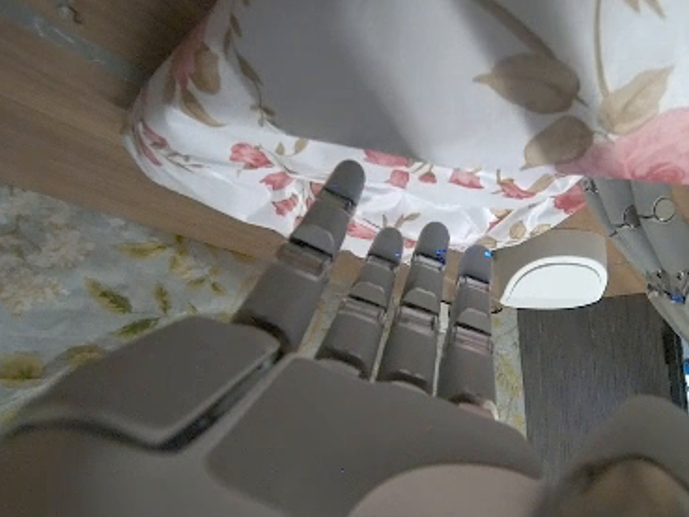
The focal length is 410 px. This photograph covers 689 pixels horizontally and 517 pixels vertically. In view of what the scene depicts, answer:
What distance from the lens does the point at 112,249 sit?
1.728 ft

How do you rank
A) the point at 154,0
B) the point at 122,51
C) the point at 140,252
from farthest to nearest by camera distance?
the point at 140,252 → the point at 122,51 → the point at 154,0

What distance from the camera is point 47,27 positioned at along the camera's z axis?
0.278 metres

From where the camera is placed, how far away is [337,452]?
6.0 cm

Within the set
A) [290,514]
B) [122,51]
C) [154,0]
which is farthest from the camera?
[122,51]

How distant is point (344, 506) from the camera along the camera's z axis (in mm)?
54

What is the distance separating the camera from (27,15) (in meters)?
0.274

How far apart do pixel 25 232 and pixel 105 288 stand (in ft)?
0.256

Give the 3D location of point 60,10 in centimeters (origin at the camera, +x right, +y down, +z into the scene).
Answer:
(-14.0, -11.7, 26.6)

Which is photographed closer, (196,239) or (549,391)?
(196,239)

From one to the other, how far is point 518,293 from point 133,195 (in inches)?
17.27

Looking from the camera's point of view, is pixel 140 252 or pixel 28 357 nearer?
pixel 28 357

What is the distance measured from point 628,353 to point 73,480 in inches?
84.26

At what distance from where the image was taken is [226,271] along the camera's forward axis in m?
0.596

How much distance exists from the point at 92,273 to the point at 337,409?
1.678ft

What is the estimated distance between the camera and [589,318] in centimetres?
182.5

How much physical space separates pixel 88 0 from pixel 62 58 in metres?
0.058

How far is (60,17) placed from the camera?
0.271m

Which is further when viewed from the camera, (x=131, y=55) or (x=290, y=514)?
(x=131, y=55)

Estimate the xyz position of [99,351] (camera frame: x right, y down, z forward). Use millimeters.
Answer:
(-243, 93, 498)

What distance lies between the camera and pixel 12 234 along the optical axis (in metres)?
0.478

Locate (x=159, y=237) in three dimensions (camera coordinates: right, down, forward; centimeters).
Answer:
(-20.7, -1.9, 55.9)

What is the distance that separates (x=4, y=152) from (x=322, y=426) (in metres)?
0.455
